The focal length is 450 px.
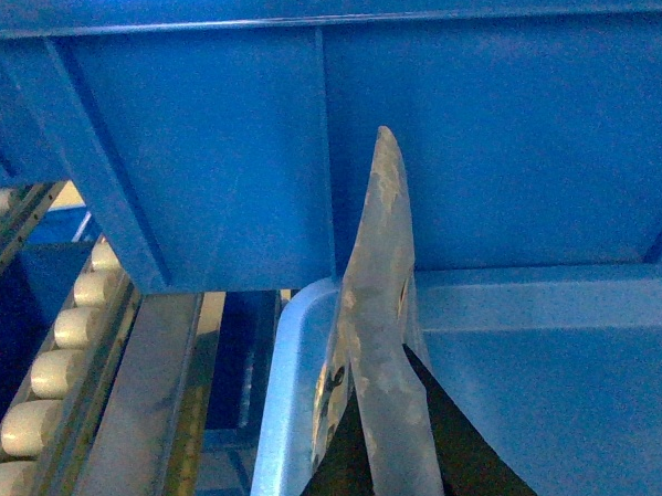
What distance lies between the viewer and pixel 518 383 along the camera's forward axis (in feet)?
0.766

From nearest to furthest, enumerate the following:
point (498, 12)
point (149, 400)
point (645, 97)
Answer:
point (498, 12), point (645, 97), point (149, 400)

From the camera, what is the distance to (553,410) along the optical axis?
8.73 inches

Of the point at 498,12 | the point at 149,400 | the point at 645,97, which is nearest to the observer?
the point at 498,12

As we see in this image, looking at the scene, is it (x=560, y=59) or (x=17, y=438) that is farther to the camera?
(x=17, y=438)

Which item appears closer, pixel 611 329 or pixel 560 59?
pixel 560 59

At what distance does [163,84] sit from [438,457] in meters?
0.173

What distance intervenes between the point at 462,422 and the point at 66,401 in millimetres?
284

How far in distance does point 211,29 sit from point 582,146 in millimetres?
169

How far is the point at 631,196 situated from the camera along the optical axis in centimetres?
22.5

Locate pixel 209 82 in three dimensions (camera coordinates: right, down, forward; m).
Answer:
(-0.048, -0.066, 0.181)

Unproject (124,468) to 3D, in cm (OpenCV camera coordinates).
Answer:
(-10.0, 10.7, 21.5)

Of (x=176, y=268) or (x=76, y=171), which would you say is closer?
(x=76, y=171)

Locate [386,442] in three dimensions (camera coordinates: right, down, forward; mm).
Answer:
(8, 29, 66)

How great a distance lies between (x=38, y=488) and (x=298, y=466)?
0.148 meters

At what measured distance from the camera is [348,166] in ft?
0.690

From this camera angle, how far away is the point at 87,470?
21.3 centimetres

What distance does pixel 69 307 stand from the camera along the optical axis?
1.083ft

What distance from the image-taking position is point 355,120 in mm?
192

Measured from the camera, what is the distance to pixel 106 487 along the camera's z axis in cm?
20.9

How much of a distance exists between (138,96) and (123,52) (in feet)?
0.060

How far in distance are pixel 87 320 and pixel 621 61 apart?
1.115 ft

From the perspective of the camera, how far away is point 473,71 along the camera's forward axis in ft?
0.582
